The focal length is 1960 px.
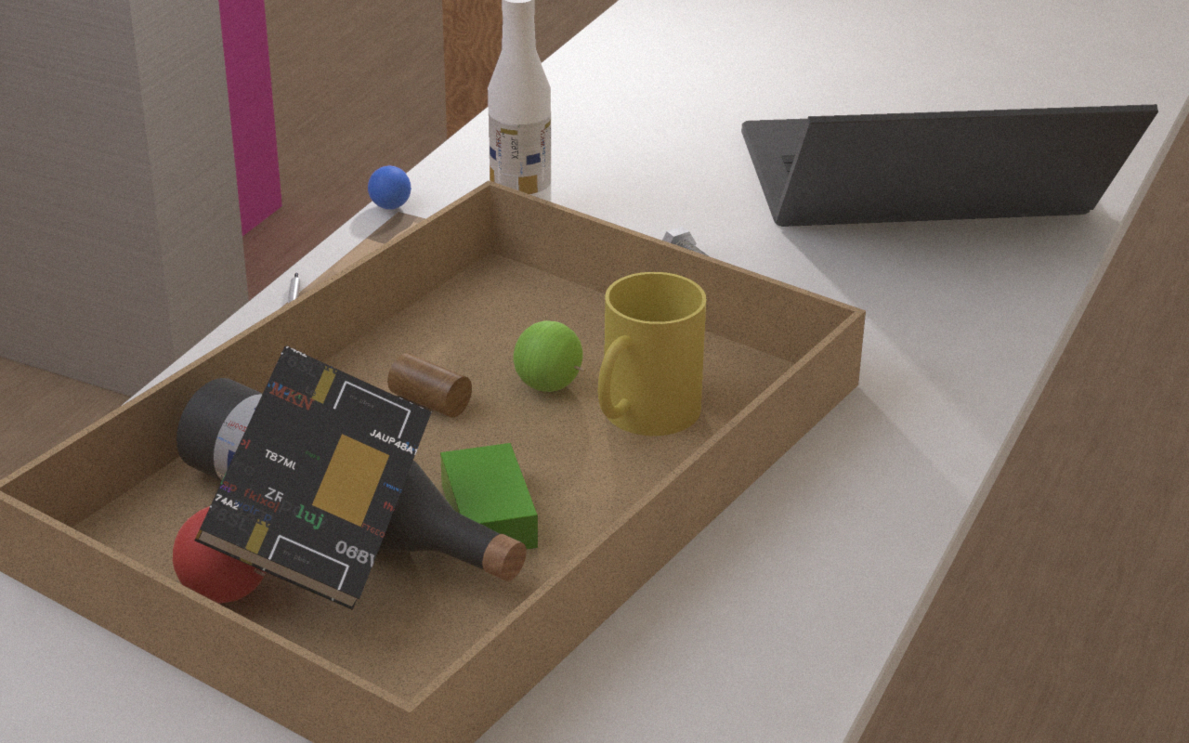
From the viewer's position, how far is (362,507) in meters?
1.398

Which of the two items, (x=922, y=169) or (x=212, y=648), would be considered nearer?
(x=212, y=648)

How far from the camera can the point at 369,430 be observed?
1.437 m

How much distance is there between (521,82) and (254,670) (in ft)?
2.348

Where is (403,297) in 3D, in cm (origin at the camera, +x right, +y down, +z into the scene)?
(-17.3, -6.7, 177.2)

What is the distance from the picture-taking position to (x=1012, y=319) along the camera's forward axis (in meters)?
1.783

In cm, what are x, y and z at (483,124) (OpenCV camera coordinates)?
(-11.9, -26.5, 210.8)

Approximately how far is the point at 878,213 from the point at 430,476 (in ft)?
1.935

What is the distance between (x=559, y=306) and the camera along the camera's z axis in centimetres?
178.6

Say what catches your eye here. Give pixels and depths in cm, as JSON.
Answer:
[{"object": "block", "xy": [490, 490], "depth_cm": 149.6}, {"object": "laptop", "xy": [942, 162], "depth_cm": 182.7}]

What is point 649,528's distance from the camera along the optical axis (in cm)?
143.6

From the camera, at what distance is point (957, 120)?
175.1 cm

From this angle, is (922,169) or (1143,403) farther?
(1143,403)

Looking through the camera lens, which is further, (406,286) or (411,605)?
(406,286)

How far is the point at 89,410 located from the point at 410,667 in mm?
1814

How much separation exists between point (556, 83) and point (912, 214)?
1.572ft

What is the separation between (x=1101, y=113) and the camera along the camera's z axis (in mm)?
1760

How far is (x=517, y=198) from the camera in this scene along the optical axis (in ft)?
5.955
